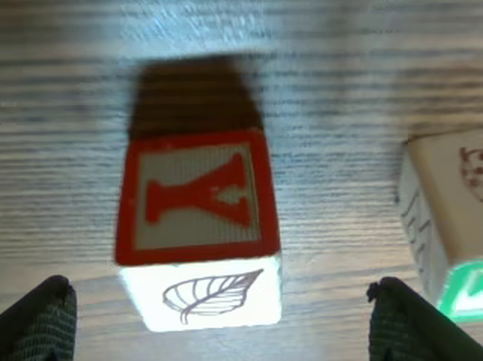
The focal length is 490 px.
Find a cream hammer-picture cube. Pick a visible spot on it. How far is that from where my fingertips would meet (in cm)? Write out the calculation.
Where the fingertips would meet: pixel (212, 303), depth ~ 9.5 cm
Cream hammer-picture cube: pixel (196, 242), depth ~ 8.5 cm
Ahead = object depth - fingertip depth = 8.5 - 9.5 = -1.0 cm
Right of the fingertips ~ -0.3 cm
Down from the fingertips ~ -1.4 cm
Distance = sqrt(ahead**2 + right**2 + down**2) = sqrt((-1.0)**2 + (-0.3)**2 + (-1.4)**2) = 1.7 cm
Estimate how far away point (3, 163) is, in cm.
10.8
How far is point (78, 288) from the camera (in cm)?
15.6
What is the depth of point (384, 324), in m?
0.086
